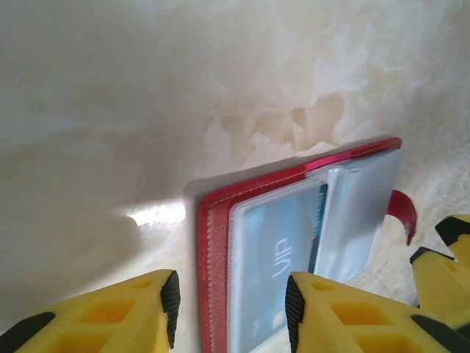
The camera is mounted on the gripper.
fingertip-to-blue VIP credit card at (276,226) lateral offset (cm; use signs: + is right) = 2.0
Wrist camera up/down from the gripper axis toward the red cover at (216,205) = up
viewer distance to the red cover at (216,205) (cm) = 10.9
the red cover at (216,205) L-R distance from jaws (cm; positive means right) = -0.6
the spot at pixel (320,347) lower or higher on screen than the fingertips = lower
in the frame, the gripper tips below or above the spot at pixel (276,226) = below
